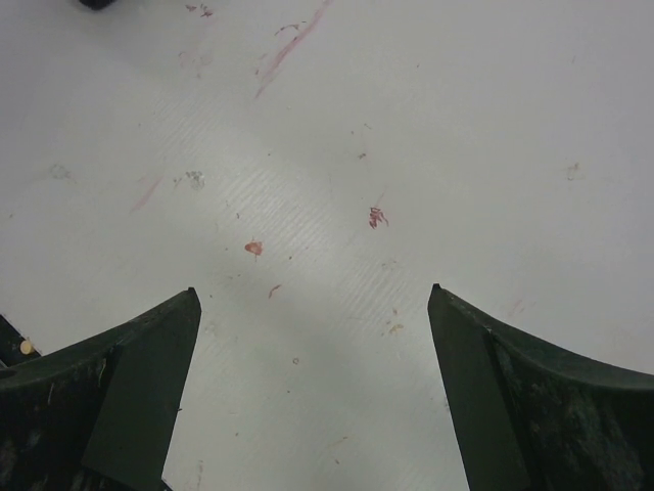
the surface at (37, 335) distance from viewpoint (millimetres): 289
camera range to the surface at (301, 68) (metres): 0.32
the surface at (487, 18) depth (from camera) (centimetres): 33
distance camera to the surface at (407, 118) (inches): 12
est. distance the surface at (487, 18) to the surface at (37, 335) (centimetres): 43
